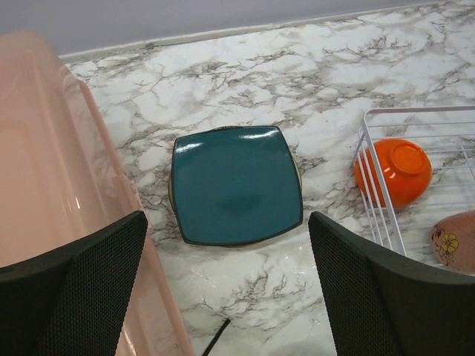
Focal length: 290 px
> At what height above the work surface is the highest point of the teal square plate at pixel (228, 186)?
43 mm
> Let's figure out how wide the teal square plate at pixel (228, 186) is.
193 mm
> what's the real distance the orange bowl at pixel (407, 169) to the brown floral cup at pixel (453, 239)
109 mm
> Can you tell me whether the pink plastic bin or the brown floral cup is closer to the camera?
The pink plastic bin
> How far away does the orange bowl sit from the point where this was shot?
399 mm
